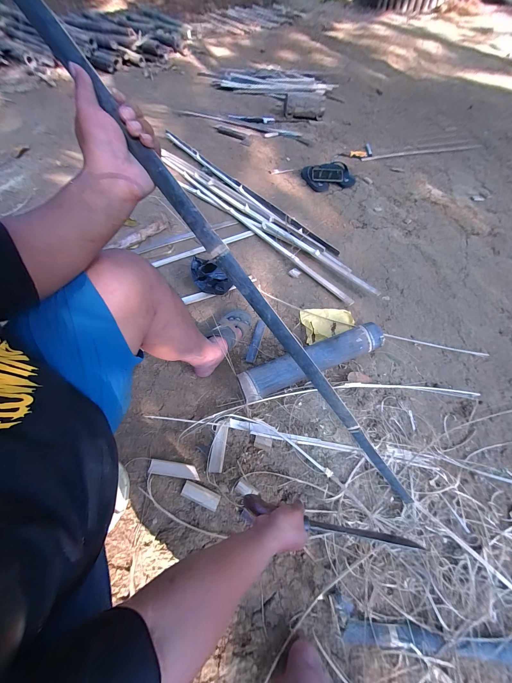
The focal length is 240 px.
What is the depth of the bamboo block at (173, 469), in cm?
65.8
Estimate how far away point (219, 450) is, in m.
0.681
